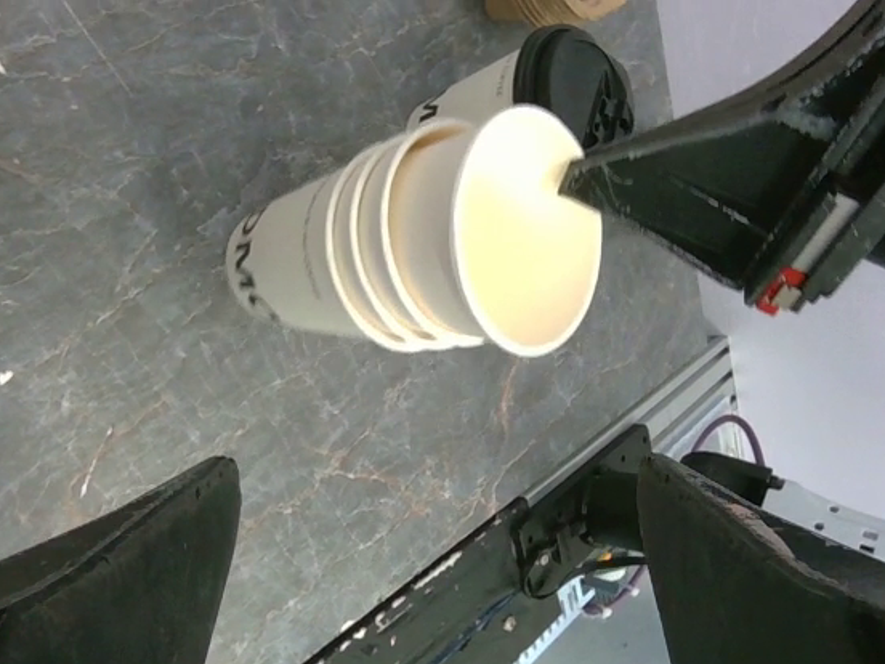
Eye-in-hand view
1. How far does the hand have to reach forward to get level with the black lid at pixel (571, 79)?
roughly 274 millimetres
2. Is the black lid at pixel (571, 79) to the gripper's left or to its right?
right
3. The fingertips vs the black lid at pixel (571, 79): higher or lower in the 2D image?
lower
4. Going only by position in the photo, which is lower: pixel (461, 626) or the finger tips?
pixel (461, 626)
